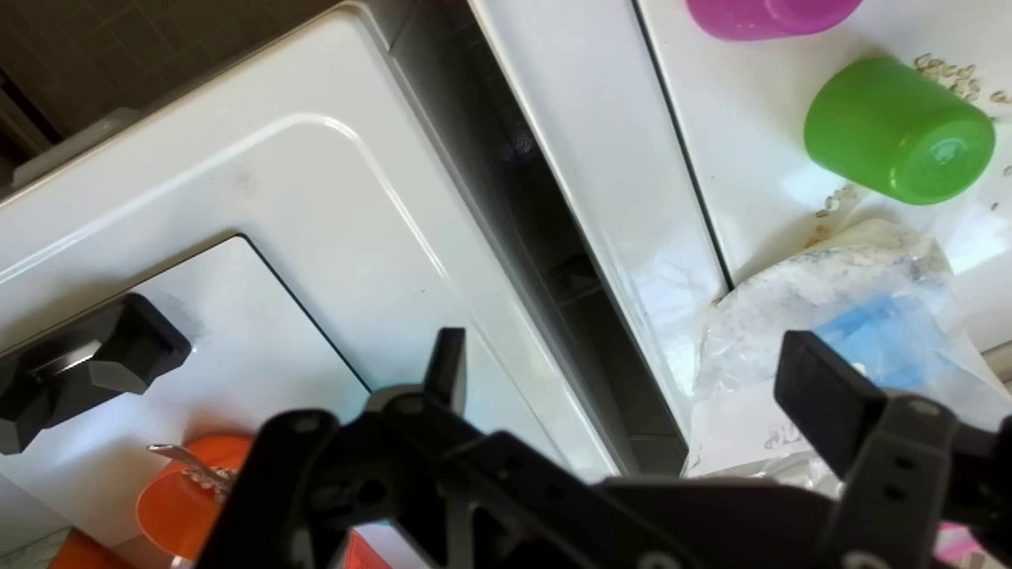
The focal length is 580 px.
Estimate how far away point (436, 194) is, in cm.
38.9
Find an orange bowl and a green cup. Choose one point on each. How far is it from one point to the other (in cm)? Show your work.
Orange bowl: pixel (177, 506), depth ≈ 47.1 cm
Green cup: pixel (897, 135), depth ≈ 31.5 cm
Difference in the image plane ≈ 54.6 cm
Depth difference = 47.1 - 31.5 = 15.6 cm
Straight-line distance = √(difference in the image plane² + depth difference²) = √(54.6² + 15.6²) = 56.8 cm
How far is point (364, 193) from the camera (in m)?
0.385
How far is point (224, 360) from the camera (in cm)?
43.9
